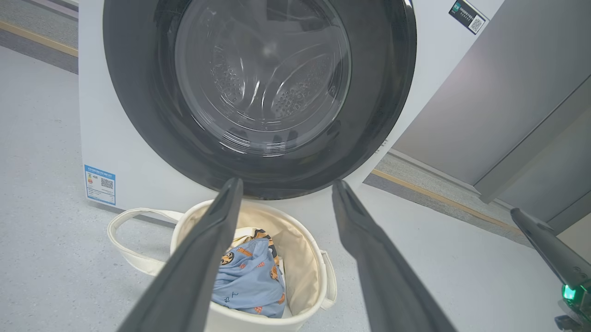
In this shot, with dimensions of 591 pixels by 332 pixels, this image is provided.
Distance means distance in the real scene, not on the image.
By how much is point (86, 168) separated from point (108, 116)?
16.1 centimetres

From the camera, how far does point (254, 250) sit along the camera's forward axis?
429 millimetres

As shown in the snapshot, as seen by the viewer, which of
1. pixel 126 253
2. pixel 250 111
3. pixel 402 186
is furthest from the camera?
pixel 402 186

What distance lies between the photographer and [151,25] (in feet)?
1.102

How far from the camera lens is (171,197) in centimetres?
53.4

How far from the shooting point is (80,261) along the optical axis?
0.460 metres

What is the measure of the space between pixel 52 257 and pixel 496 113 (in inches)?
96.72

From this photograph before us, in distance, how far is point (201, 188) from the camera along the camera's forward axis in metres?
0.520

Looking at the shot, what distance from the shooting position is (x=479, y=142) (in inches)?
71.04

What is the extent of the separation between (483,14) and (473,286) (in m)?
1.240

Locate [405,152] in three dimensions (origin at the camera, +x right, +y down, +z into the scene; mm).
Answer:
(897, -72, 1790)

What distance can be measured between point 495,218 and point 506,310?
90.2cm

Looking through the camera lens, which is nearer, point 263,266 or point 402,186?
point 263,266

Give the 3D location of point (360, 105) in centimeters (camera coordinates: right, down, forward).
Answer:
(12.0, -9.8, 39.8)

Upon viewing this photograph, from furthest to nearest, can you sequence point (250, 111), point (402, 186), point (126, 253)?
point (402, 186)
point (250, 111)
point (126, 253)

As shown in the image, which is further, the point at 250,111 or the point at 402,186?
the point at 402,186

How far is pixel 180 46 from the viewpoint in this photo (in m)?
0.368

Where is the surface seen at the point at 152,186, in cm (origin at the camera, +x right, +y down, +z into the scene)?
(-32.0, 5.6, 51.2)

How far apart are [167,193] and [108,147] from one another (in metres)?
0.153

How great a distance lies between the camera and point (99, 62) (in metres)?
0.360

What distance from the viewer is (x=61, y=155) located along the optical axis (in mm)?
632

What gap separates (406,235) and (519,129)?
157.2cm

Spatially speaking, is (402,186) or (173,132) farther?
(402,186)
